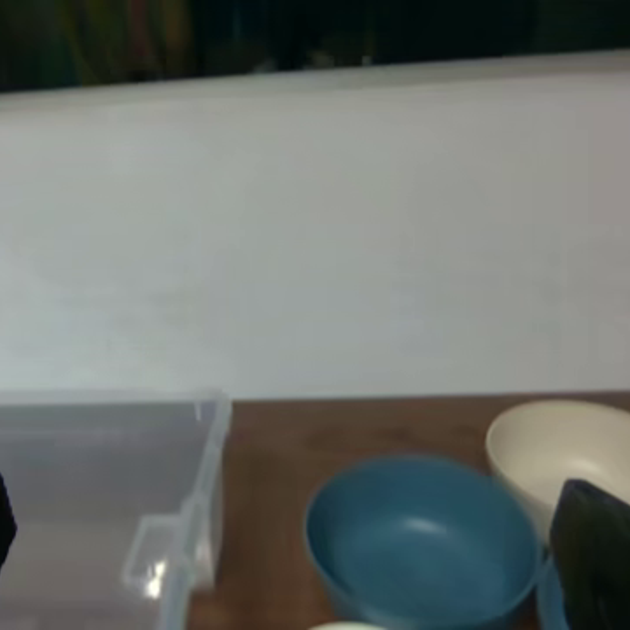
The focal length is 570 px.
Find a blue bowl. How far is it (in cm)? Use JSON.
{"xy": [420, 534], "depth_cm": 48.1}
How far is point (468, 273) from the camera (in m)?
0.614
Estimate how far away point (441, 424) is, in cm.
63.5
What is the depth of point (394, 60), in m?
0.561
